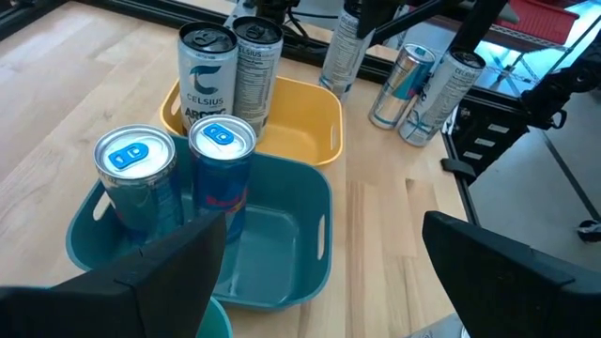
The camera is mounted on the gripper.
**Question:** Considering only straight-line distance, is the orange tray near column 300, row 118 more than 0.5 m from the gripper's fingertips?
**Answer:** No.

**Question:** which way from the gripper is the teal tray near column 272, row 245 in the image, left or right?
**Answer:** Left.

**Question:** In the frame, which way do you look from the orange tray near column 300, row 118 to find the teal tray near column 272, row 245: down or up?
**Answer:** Down.

